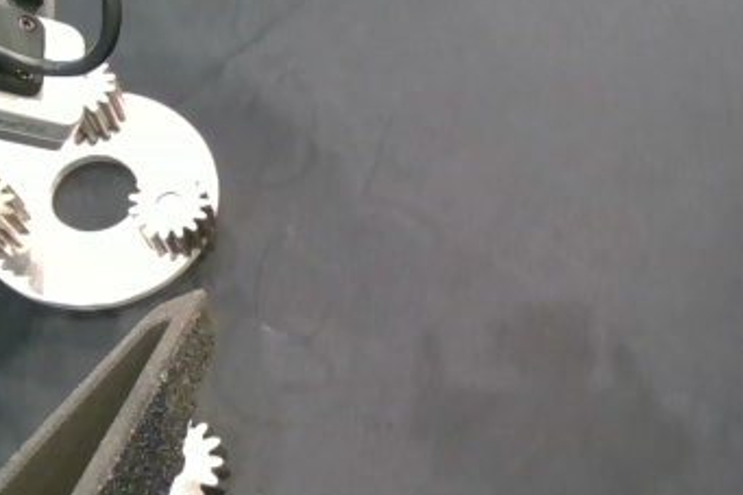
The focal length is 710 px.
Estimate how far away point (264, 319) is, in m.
0.40
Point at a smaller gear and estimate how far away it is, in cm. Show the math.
Pixel: (175, 214)
Opposite edges: (139, 226), (215, 217)
Size in pixels = √((215 − 139)² + (226 − 217)²) = 77 px
True size ≈ 4.1 cm
Depth = focal length × true size ÷ size in pixels = 710 × 4.1 ÷ 77 = 37.8 cm
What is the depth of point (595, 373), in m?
0.41
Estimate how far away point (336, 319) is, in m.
0.40
